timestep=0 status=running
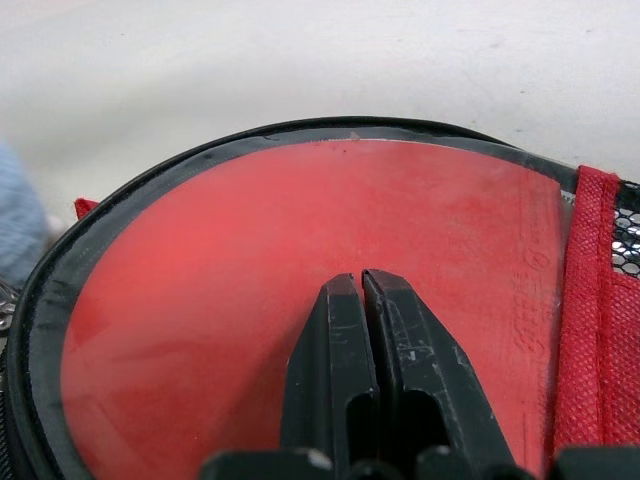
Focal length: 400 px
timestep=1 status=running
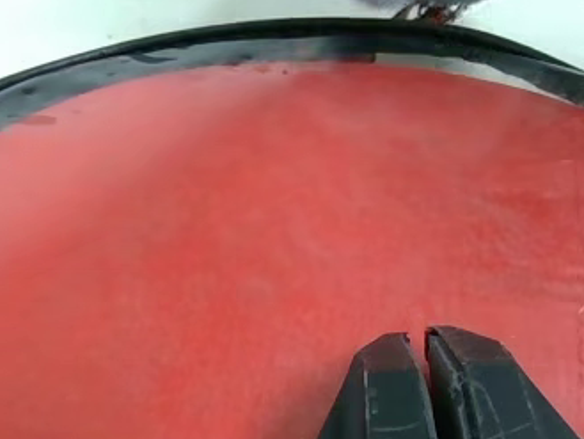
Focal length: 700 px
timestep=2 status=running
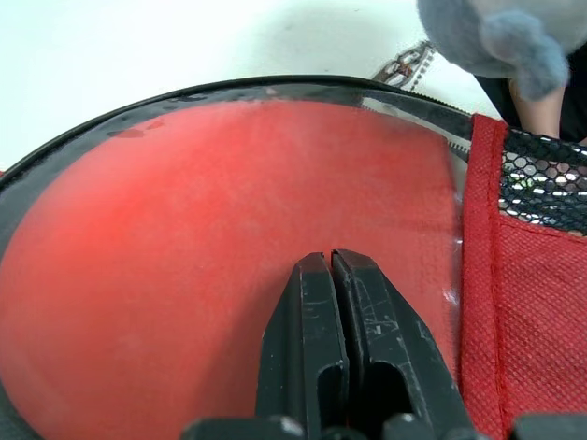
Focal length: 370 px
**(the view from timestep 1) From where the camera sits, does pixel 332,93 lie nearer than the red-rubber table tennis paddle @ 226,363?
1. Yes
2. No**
2. No

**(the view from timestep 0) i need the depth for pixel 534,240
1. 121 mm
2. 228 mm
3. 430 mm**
1. 121 mm

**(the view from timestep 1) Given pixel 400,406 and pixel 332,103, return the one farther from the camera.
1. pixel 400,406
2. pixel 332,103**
2. pixel 332,103

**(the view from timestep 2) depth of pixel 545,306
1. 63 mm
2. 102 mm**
2. 102 mm

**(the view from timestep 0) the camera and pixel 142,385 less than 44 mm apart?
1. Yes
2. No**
2. No

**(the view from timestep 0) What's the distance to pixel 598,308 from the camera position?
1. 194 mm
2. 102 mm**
2. 102 mm

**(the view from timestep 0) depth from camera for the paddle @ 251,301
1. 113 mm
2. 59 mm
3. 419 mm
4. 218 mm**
1. 113 mm

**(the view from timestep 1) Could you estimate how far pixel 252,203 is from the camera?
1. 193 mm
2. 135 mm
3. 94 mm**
2. 135 mm

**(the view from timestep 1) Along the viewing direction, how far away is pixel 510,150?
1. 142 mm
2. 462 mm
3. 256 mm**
1. 142 mm

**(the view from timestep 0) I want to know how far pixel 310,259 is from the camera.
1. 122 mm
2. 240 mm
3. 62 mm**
1. 122 mm

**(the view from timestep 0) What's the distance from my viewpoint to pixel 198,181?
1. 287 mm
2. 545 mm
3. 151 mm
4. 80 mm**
3. 151 mm

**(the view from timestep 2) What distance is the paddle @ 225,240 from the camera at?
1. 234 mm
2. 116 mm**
2. 116 mm

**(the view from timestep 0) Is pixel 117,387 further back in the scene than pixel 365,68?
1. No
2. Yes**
1. No

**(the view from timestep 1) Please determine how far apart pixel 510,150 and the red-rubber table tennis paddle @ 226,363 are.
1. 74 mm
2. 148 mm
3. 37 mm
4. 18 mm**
1. 74 mm

